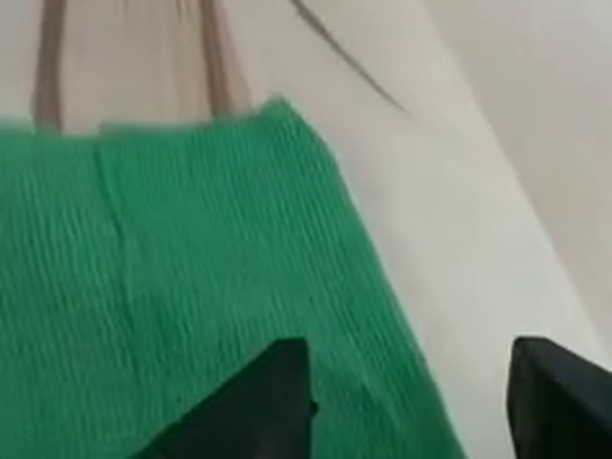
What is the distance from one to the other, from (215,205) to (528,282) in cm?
5.3

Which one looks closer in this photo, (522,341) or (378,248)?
(522,341)

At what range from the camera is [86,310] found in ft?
0.405

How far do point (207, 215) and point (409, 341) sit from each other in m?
0.039

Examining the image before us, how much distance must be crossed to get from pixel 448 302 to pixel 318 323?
2.3 centimetres

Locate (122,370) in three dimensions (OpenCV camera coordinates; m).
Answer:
(-0.026, 0.020, 0.118)

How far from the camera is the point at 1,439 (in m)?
0.111

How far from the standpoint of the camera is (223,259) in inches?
5.22

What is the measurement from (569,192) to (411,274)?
0.037 meters

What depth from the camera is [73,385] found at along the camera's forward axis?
116 millimetres

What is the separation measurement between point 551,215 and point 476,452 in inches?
1.96

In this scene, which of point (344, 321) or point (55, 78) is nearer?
point (344, 321)

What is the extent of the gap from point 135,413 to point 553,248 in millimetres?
75

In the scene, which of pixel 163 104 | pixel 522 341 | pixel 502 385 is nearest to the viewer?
pixel 522 341

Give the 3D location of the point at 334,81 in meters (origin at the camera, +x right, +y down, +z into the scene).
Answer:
(0.006, -0.029, 0.166)

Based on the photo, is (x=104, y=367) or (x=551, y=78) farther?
(x=551, y=78)

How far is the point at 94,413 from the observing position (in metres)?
0.114

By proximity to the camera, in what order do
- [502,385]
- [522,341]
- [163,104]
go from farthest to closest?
1. [163,104]
2. [502,385]
3. [522,341]

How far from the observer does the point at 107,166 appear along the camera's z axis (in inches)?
5.60

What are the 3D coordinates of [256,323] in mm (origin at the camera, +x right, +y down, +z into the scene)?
(-7, 14, 125)

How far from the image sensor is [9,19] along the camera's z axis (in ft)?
0.554

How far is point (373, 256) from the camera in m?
0.135

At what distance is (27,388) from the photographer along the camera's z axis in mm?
115
